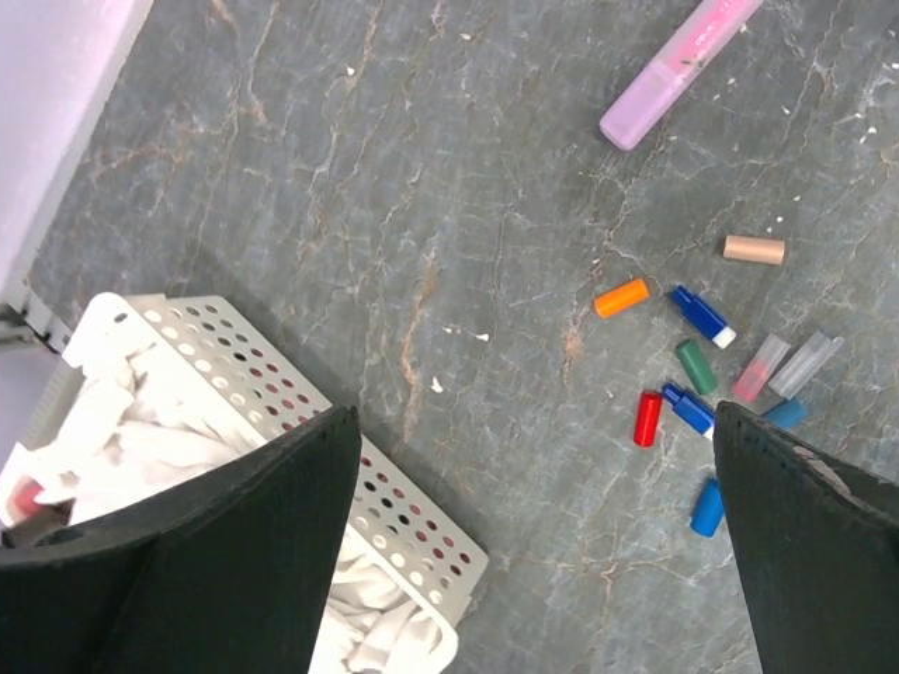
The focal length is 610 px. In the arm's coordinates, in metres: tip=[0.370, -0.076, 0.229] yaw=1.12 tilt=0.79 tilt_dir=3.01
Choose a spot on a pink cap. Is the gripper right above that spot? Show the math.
Pink cap: pixel (649, 97)
Spot straight below the gripper: (651, 320)
Gap right in the picture: about 0.001 m
Gap up in the picture: about 0.120 m
Picture right, in the arm's axes = (cos(yaw), sin(yaw)) = (cos(1.12), sin(1.12)) = (0.436, 0.900)
Picture up, in the arm's axes = (-sin(yaw), cos(yaw)) = (-0.900, 0.436)
Move = gap right * picture right + gap up * picture up = 0.001 * (0.436, 0.900) + 0.120 * (-0.900, 0.436) = (-0.108, 0.053) m
Goal = tip + move = (0.370, -0.076) + (-0.108, 0.053) = (0.262, -0.023) m
Length of the move = sqrt((-0.108)^2 + 0.053^2) = 0.120 m
Lined up (within 0.02 m)? 0.120 >= 0.02, so no
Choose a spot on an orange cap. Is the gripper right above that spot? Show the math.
Orange cap: pixel (630, 294)
Spot straight below the gripper: (651, 320)
Gap right in the picture: about -0.011 m
Gap up in the picture: about 0.016 m
Picture right, in the arm's axes = (cos(yaw), sin(yaw)) = (cos(1.12), sin(1.12)) = (0.436, 0.900)
Picture up, in the arm's axes = (-sin(yaw), cos(yaw)) = (-0.900, 0.436)
Move = gap right * picture right + gap up * picture up = -0.011 * (0.436, 0.900) + 0.016 * (-0.900, 0.436) = (-0.019, -0.003) m
Goal = tip + move = (0.370, -0.076) + (-0.019, -0.003) = (0.351, -0.079) m
Length of the move = sqrt((-0.019)^2 + (-0.003)^2) = 0.019 m
Lined up (within 0.02 m)? 0.019 < 0.02, so yes
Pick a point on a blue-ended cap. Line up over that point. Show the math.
Blue-ended cap: pixel (700, 525)
Spot straight below the gripper: (651, 320)
Gap right in the picture: about 0.031 m
Gap up in the picture: about -0.117 m
Picture right, in the arm's axes = (cos(yaw), sin(yaw)) = (cos(1.12), sin(1.12)) = (0.436, 0.900)
Picture up, in the arm's axes = (-sin(yaw), cos(yaw)) = (-0.900, 0.436)
Move = gap right * picture right + gap up * picture up = 0.031 * (0.436, 0.900) + (-0.117) * (-0.900, 0.436) = (0.119, -0.023) m
Goal = tip + move = (0.370, -0.076) + (0.119, -0.023) = (0.489, -0.099) m
Length of the move = sqrt(0.119^2 + (-0.023)^2) = 0.121 m
Already lined up (within 0.02 m)? 0.121 >= 0.02, so no
